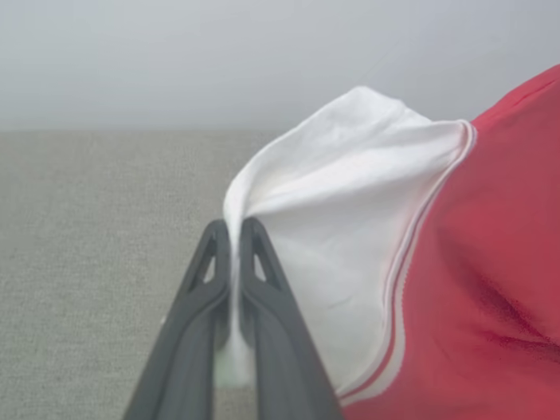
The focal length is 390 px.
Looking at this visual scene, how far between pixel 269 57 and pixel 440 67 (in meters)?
0.30

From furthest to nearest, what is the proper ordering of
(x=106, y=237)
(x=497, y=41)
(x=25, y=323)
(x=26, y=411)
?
(x=497, y=41), (x=106, y=237), (x=25, y=323), (x=26, y=411)

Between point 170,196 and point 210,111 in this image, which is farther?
point 210,111

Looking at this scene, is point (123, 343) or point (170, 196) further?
point (170, 196)

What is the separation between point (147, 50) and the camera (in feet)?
1.91

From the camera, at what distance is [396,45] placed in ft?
2.11

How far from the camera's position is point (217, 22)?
1.877 feet

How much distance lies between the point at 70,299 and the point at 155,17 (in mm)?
438

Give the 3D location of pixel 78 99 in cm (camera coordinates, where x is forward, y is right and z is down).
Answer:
(61.6, -33.6, -18.5)

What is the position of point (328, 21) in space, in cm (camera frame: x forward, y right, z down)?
(59.9, 7.4, -29.1)

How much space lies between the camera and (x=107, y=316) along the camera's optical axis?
0.29 m

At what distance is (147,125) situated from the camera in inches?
26.08

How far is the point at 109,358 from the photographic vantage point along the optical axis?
0.892ft

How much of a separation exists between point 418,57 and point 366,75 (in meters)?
0.09

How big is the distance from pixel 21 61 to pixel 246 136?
381mm

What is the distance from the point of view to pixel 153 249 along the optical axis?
343 millimetres

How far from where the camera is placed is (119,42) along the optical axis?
56.7 centimetres

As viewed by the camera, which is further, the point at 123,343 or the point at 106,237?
the point at 106,237

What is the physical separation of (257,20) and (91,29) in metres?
0.25

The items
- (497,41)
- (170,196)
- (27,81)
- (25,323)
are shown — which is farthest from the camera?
(497,41)

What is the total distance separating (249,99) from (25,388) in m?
0.54

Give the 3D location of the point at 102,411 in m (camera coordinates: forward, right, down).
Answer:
(0.248, -0.118, 0.134)

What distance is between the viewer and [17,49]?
547mm
